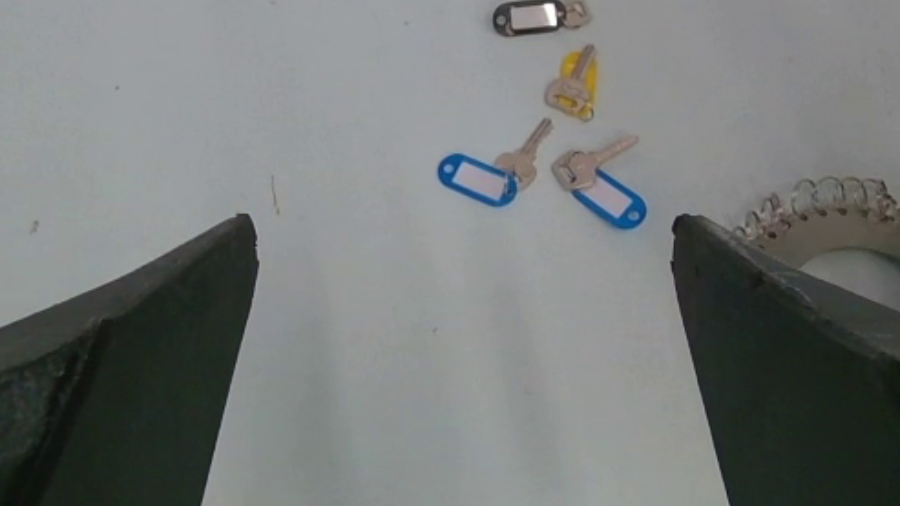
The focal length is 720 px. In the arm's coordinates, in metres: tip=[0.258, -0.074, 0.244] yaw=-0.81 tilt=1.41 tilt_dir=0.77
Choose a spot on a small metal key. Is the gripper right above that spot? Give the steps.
Small metal key: at (519, 161)
Spot straight below the gripper: (479, 425)
Offset right in the picture: about 0.025 m
Offset up in the picture: about 0.147 m
Picture right, in the arm's axes = (cos(yaw), sin(yaw)) = (cos(-0.81), sin(-0.81)) = (0.689, -0.724)
Picture up, in the arm's axes = (-sin(yaw), cos(yaw)) = (0.724, 0.689)
Move = offset right * picture right + offset up * picture up = 0.025 * (0.689, -0.724) + 0.147 * (0.724, 0.689) = (0.124, 0.083) m
New position = tip + move = (0.258, -0.074) + (0.124, 0.083) = (0.382, 0.009) m
Distance to move = sqrt(0.124^2 + 0.083^2) = 0.149 m
Lined up (within 0.02 m)? 0.149 >= 0.02, so no
